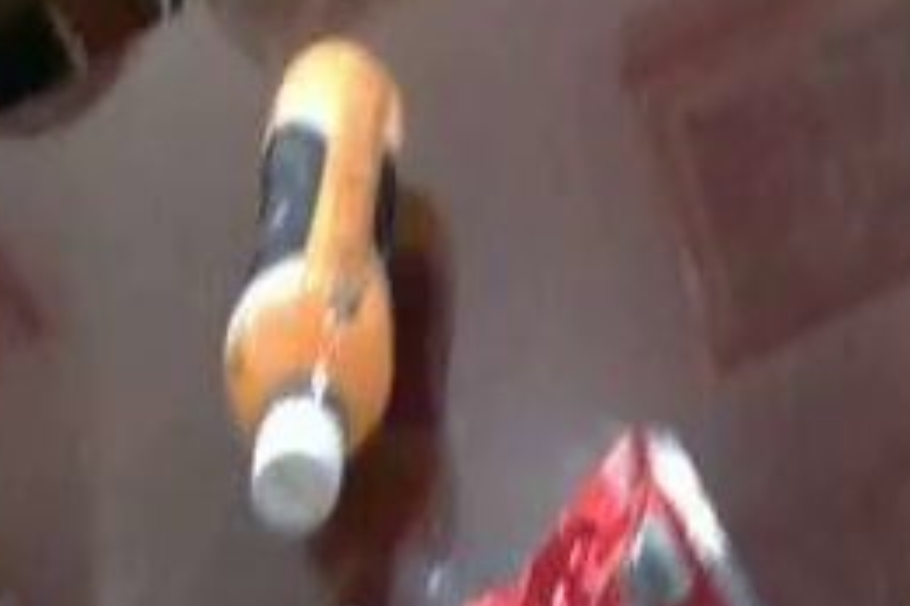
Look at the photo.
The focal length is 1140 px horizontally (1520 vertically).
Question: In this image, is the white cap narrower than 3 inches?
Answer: yep

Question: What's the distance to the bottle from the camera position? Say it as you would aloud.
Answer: sixteen inches

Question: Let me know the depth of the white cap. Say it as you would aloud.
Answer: fifteen inches

